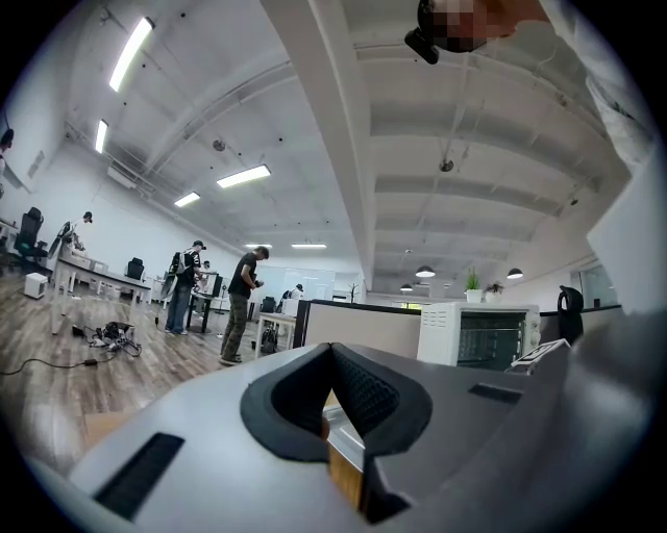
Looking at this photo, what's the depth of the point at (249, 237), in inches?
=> 242.9
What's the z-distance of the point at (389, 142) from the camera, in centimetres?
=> 212.8
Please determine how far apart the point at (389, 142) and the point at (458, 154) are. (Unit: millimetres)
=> 1244
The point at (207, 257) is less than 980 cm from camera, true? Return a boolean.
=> True
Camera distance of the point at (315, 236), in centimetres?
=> 565.3
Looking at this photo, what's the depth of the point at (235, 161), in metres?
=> 2.811
